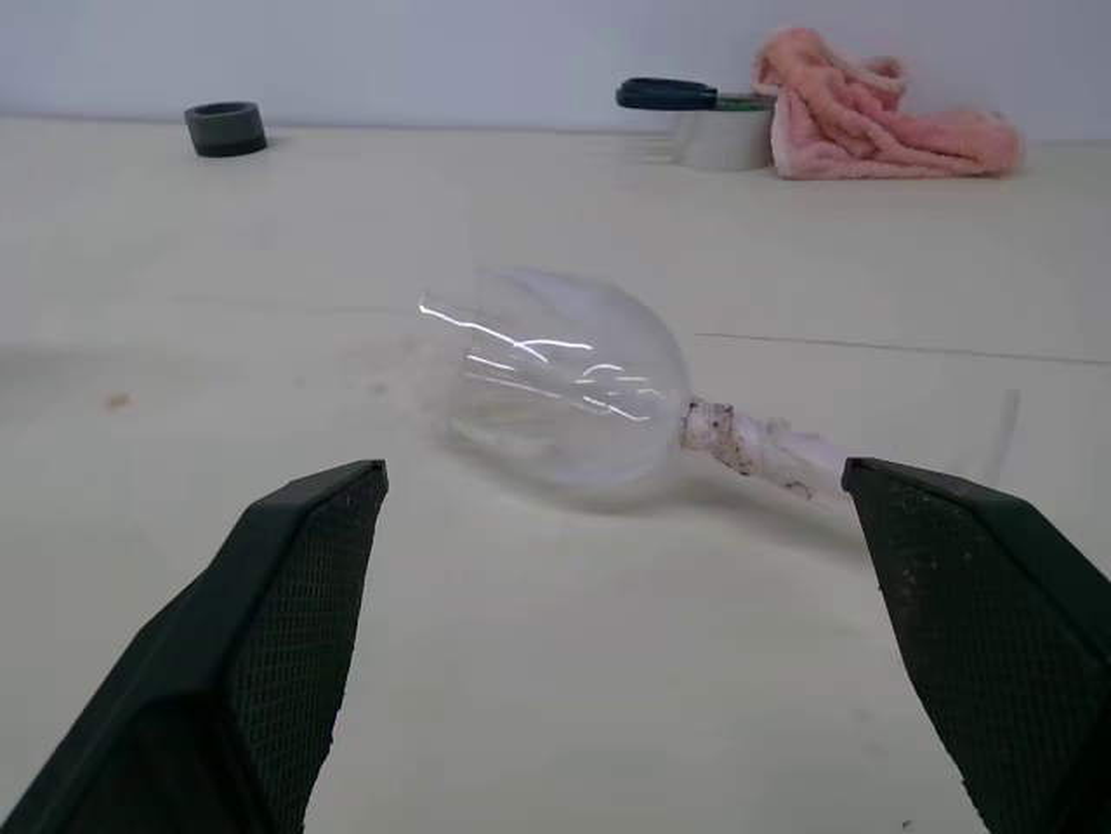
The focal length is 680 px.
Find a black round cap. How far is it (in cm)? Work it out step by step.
Location: (226, 129)
Endpoints: (192, 136), (261, 122)
Size in pixels = √((261 - 192)² + (136 - 122)²) = 70 px
Physical size ≈ 6.2 cm
Depth = focal length · physical size / size in pixels = 680 · 6.2 / 70 = 60.2 cm
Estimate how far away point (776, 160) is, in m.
0.51
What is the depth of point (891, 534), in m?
0.09
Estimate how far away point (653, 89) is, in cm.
53.2
